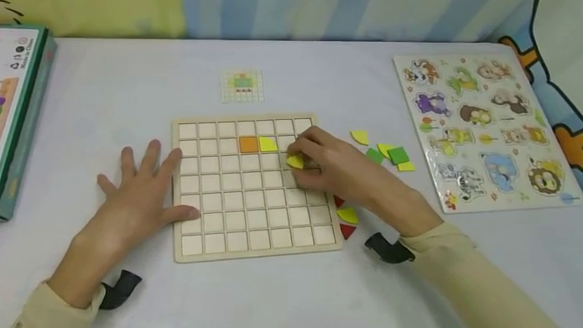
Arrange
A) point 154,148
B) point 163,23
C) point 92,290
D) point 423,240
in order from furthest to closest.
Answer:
point 163,23, point 154,148, point 423,240, point 92,290

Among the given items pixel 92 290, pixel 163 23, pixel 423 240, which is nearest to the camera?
pixel 92 290

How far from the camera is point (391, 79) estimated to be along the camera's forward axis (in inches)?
26.81

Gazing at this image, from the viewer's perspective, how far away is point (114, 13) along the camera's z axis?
549mm

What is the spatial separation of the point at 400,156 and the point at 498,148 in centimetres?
16.4

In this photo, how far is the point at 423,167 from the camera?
628 millimetres

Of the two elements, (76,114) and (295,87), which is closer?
(76,114)

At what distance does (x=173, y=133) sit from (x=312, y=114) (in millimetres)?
216

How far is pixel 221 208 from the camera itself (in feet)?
1.77

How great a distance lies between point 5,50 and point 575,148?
894mm

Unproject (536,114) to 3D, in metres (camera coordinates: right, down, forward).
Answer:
(0.407, -0.096, 0.715)

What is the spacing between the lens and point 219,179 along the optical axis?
55.4 centimetres

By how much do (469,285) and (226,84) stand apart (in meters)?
0.42

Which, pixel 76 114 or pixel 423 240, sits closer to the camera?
pixel 423 240

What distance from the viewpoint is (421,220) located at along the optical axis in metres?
0.48

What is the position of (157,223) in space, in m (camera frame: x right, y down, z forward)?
(-0.157, 0.078, 0.460)

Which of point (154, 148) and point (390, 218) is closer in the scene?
point (390, 218)

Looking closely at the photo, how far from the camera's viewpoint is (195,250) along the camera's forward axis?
51.6cm

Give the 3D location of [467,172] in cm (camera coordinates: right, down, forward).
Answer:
(26.2, 1.0, 64.1)

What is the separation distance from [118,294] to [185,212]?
128mm

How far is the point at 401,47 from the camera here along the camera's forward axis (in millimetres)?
720

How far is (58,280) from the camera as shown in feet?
1.24

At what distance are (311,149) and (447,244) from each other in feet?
0.61
